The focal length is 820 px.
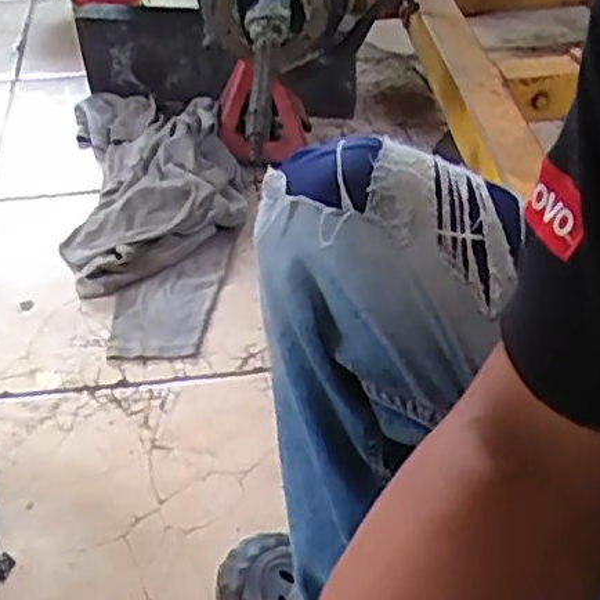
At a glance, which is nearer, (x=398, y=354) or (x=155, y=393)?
(x=398, y=354)

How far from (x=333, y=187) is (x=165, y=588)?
45.5cm

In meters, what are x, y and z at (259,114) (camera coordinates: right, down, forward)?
(-0.044, -0.202, 0.883)

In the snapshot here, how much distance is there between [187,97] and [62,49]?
31.7cm

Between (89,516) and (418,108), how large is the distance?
79.6 cm

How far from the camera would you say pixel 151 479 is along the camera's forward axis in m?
0.817

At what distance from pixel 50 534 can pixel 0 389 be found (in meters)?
0.202

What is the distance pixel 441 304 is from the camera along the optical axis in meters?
0.430

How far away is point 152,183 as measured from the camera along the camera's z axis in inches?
42.15

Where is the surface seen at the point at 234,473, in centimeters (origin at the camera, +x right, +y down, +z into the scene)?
(-6.6, 17.4, 82.6)

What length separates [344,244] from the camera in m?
0.433

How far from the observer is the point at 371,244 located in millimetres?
433

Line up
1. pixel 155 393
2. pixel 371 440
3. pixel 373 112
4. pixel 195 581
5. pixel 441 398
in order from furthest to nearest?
pixel 373 112, pixel 155 393, pixel 195 581, pixel 371 440, pixel 441 398

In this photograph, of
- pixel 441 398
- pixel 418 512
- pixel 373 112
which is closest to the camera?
pixel 418 512

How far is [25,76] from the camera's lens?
52.93 inches

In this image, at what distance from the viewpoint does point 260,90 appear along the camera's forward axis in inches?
34.82

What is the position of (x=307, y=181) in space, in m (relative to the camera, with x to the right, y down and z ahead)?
(0.004, -0.066, 0.455)

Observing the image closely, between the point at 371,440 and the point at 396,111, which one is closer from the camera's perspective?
the point at 371,440

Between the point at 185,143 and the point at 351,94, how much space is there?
1.037 feet

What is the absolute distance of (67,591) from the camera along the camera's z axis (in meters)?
0.730

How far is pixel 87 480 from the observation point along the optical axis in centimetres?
81.2

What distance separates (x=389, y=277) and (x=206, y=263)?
62.8 centimetres

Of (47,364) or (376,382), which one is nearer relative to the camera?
(376,382)
